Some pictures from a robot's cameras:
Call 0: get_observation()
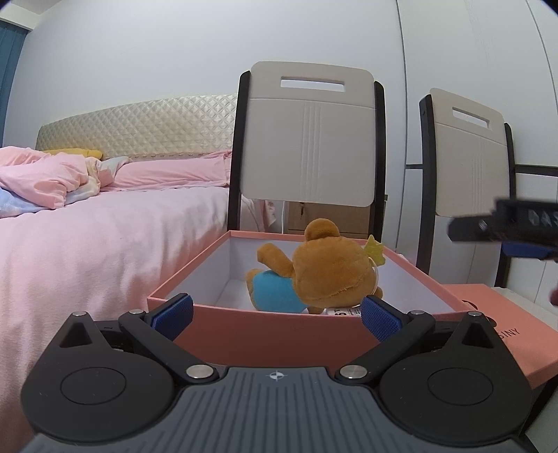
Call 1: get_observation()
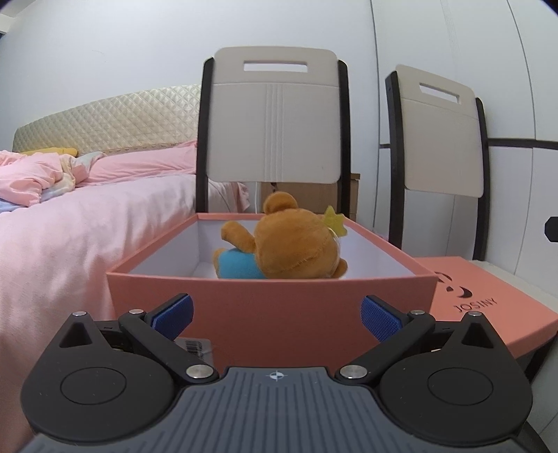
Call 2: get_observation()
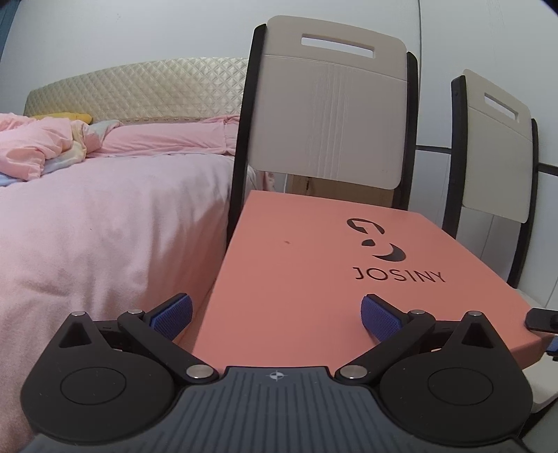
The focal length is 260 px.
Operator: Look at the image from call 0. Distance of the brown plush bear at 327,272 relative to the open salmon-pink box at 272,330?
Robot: ~13.9 cm
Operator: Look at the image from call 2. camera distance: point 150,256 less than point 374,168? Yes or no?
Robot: Yes.
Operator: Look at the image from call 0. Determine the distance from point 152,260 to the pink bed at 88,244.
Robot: It's about 8.0 cm.
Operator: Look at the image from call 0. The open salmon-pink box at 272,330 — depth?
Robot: Roughly 20.1 cm from the viewpoint.
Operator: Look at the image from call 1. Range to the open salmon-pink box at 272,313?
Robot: 21.0 cm.
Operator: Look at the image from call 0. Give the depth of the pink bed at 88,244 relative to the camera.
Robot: Around 21.0 cm.
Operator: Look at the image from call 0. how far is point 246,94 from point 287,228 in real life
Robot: They're about 60.8 cm apart.
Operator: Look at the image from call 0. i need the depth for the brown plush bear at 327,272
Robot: Depth: 31.9 cm.
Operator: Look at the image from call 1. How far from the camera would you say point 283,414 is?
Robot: The camera is 4.6 cm from point 283,414.
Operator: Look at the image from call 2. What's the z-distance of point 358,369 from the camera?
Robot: 6.1 cm.
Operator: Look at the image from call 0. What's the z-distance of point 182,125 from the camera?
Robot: Somewhere near 129.7 cm.
